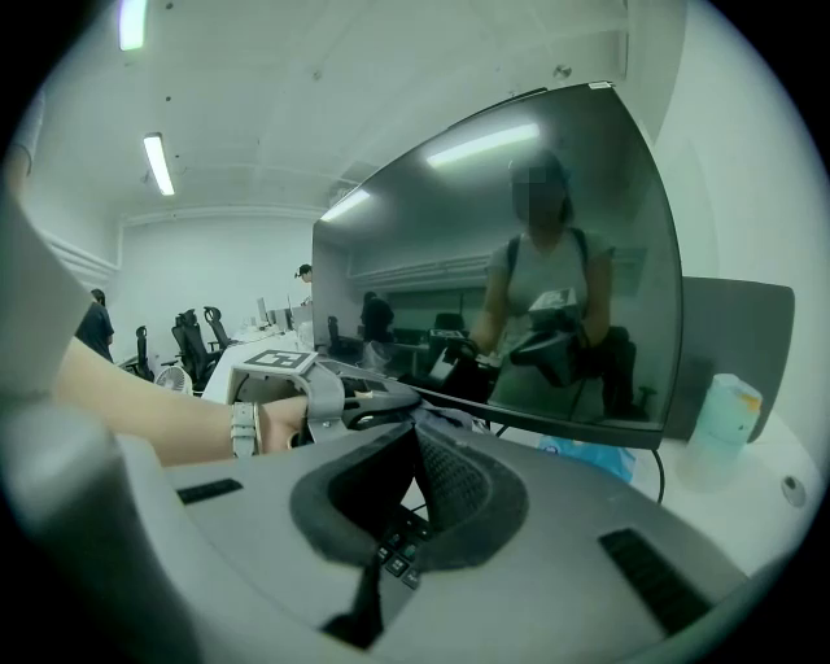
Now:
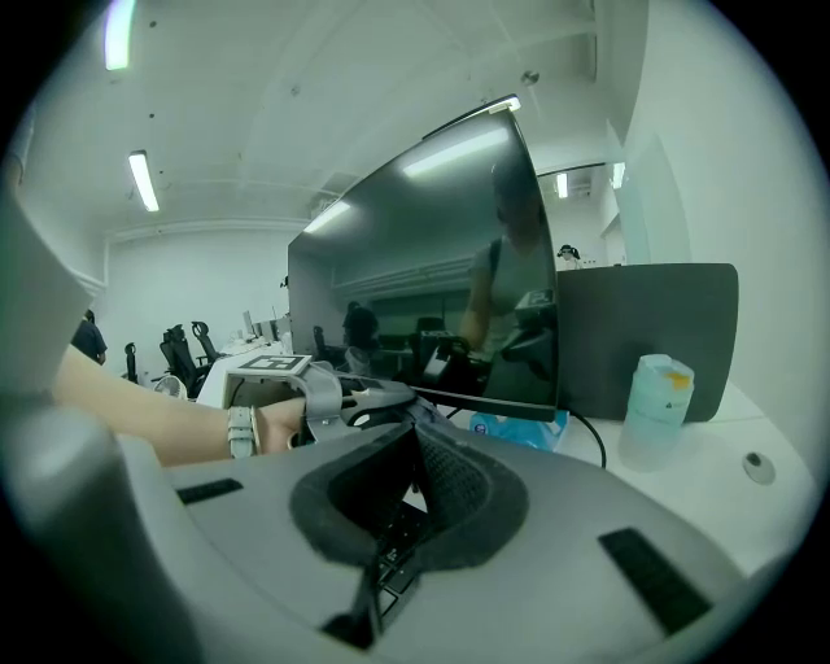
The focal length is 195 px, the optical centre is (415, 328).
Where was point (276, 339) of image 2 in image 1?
[291, 328]
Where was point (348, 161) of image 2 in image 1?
[369, 149]
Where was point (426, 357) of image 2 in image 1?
moved
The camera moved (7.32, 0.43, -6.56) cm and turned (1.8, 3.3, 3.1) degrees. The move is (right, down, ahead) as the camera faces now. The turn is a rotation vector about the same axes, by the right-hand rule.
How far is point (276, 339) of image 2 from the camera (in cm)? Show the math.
In image 1: (291, 328)
Lens distortion: too large to triangulate
Estimated depth ~ 160.9 cm
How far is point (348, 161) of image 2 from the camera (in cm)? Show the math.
In image 1: (369, 149)
Lens distortion: too large to triangulate
Estimated depth ~ 261.8 cm
